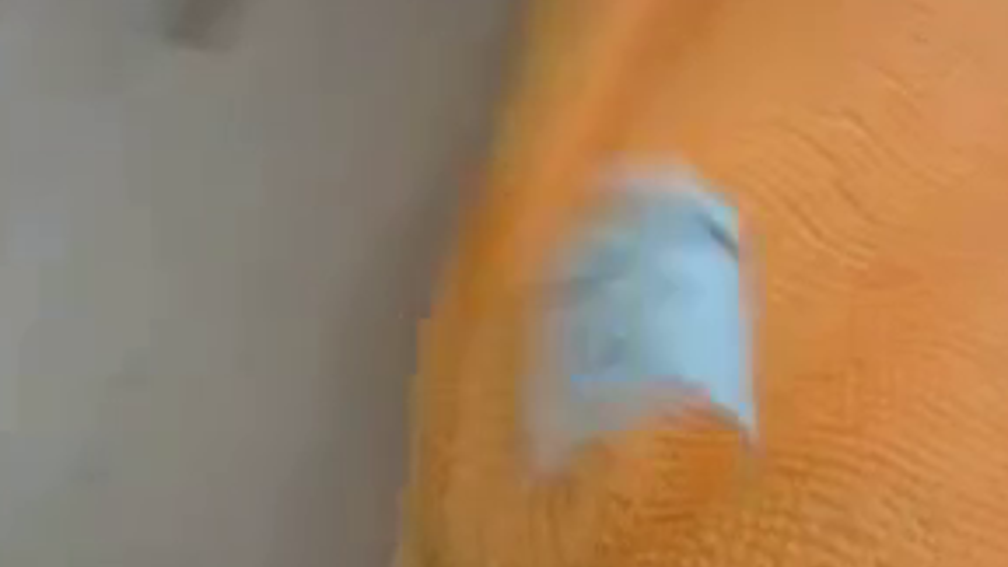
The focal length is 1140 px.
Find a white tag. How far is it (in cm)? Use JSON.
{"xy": [649, 313], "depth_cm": 11.1}
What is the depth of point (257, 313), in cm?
12.5
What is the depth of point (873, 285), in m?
0.133
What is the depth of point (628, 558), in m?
0.114
